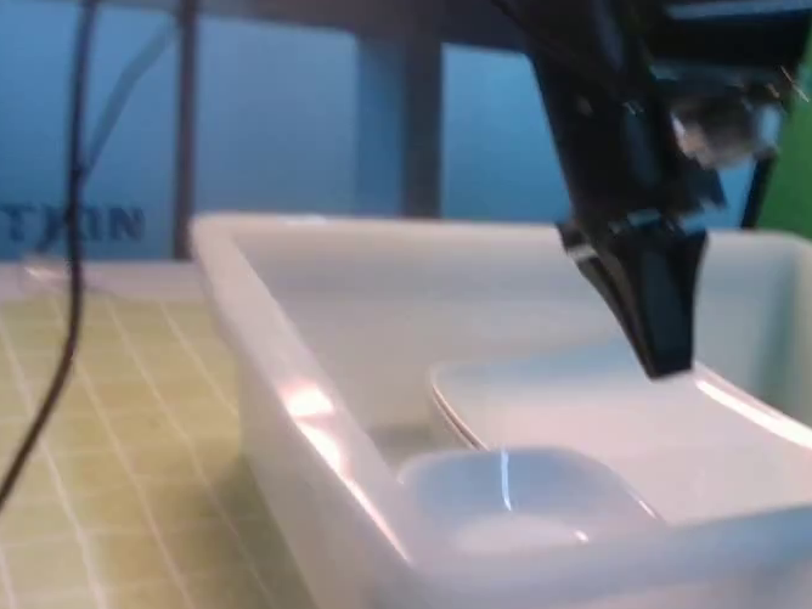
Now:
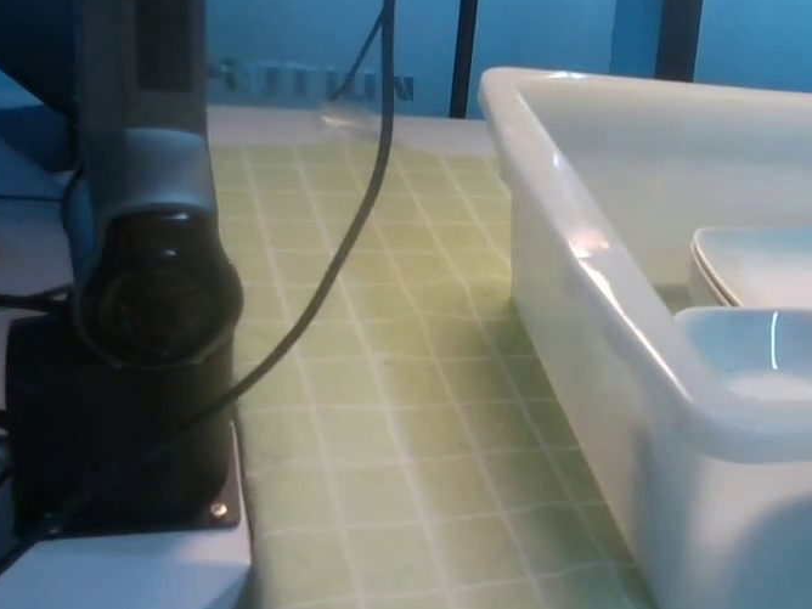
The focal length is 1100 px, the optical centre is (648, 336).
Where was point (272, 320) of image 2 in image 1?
out of view
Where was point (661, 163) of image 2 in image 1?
[393, 304]
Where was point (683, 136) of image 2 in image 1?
[413, 277]
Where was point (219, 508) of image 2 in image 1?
out of view
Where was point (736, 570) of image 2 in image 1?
out of view
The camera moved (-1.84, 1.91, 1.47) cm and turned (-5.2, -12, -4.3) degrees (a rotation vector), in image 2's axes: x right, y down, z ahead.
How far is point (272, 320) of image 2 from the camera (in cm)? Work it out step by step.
In image 1: out of view, so can't triangulate
Depth: about 61.6 cm
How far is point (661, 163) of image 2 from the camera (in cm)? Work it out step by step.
In image 1: (393, 304)
Lens distortion: small
Corrected for the turn = (393, 304) rotated by (5.2, 12, 4.3) degrees = (634, 195)
Parallax in y = 195 - 163 = 32 px
Pixels from centre = 195 - 336 = -141 px
Depth = (focal length * move down - pixels from centre * move ahead) / parallax = (1100 * 1.91 - (-141) * 1.47) / 32 = (2101 - (-207.27)) / 32 = 2308.27 / 32 = 72.1 cm
